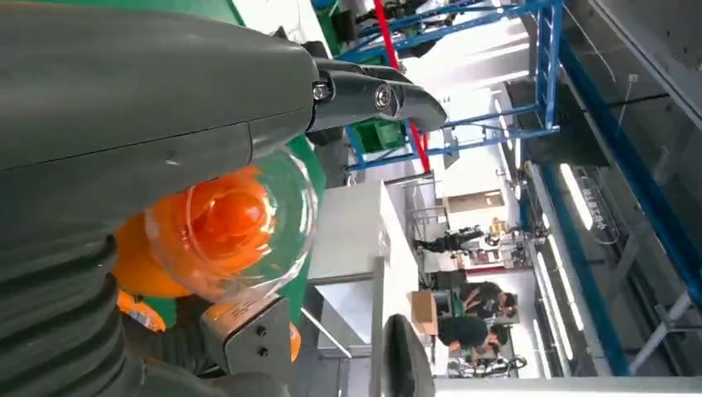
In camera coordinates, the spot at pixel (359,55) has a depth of 308.5 cm.
